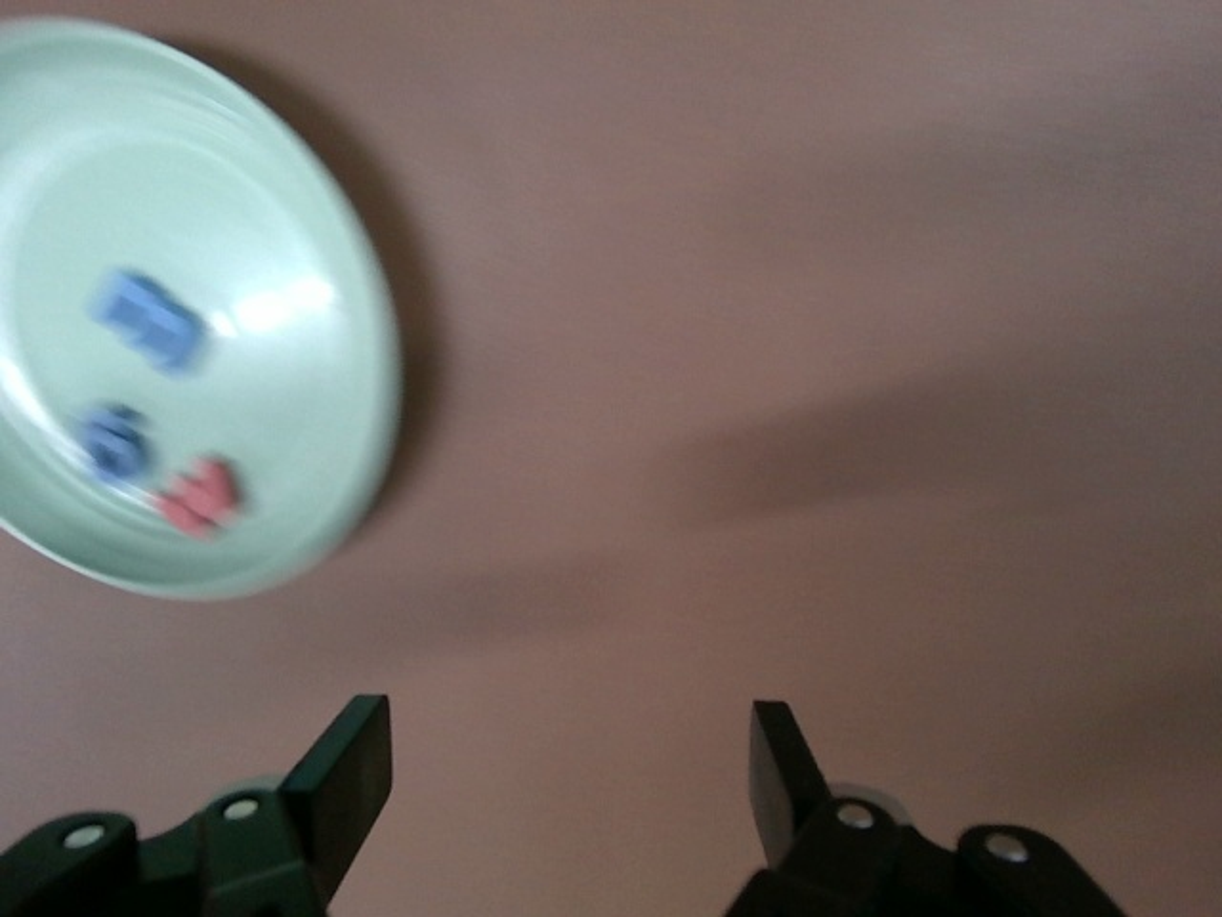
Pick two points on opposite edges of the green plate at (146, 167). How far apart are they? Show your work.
Real span: about 19.0 cm
Opposite edges: (200, 63), (200, 597)
Apparent span = 597 - 63 = 534 px
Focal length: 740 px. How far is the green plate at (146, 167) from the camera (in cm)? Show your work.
Depth = focal length * real span / apparent span = 740 * 19.0 / 534 = 26.3 cm
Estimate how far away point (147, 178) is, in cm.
26.1
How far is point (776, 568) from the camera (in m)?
0.28
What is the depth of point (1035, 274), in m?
0.24
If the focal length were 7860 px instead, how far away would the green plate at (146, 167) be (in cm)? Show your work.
Depth = focal length * real span / apparent span = 7860 * 19.0 / 534 = 279.7 cm
